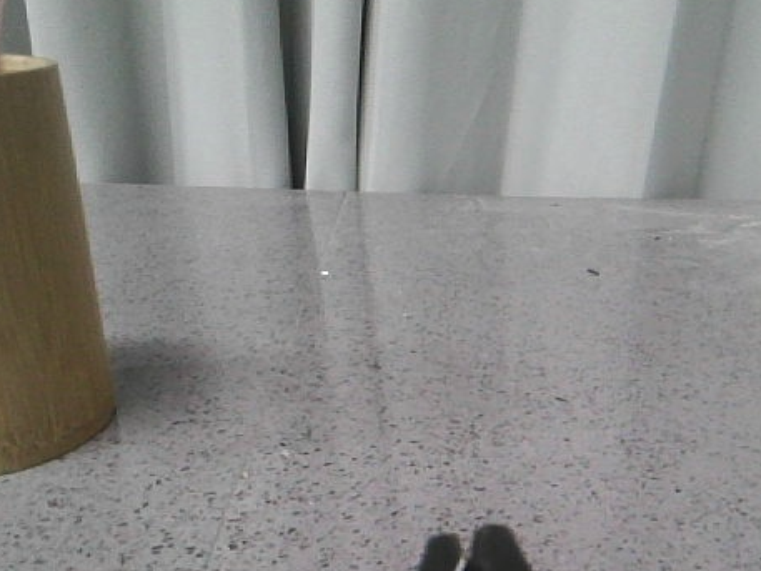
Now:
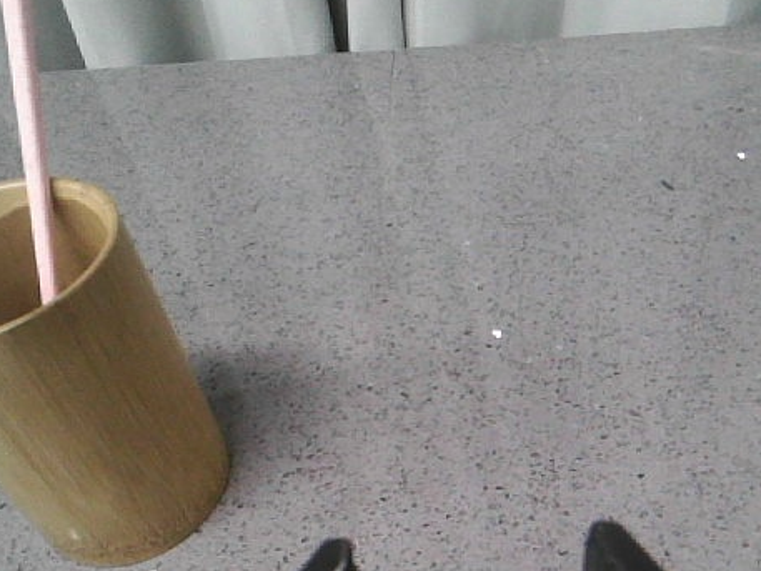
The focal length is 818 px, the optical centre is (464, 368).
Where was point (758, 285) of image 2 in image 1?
[681, 329]
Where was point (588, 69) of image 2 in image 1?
[521, 210]
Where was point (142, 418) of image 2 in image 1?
[29, 259]
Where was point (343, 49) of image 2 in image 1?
[298, 190]
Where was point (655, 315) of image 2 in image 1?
[581, 342]
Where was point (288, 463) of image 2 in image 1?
[181, 415]
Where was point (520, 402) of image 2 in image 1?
[442, 387]
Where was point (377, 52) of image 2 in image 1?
[329, 191]
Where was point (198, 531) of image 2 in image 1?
[62, 458]
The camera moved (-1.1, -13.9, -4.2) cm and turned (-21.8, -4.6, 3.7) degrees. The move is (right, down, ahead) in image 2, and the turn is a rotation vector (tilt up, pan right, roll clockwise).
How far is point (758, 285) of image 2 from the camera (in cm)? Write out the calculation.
In image 1: (681, 329)
Lens distortion: small
Corrected for the turn = (681, 329) rotated by (21.8, 4.6, -3.7) degrees = (766, -30)
Parallax in y = -30 - 285 = -315 px
Pixels from centre = -30 - 368 = -398 px
Depth = (focal length * move down - pixels from centre * move ahead) / parallax = (818 * (-13.9) - (-398) * (-4.2)) / (-315) = (-11370.2 - 1671.6) / (-315) = -13041.8 / (-315) = 41.4 cm
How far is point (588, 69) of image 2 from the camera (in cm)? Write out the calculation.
In image 1: (521, 210)
Lens distortion: small
Corrected for the turn = (521, 210) rotated by (21.8, 4.6, -3.7) degrees = (580, -168)
Parallax in y = -168 - 69 = -237 px
Pixels from centre = -168 - 368 = -536 px
Depth = (focal length * move down - pixels from centre * move ahead) / parallax = (818 * (-13.9) - (-536) * (-4.2)) / (-237) = (-11370.2 - 2251.2) / (-237) = -13621.4 / (-237) = 57.5 cm
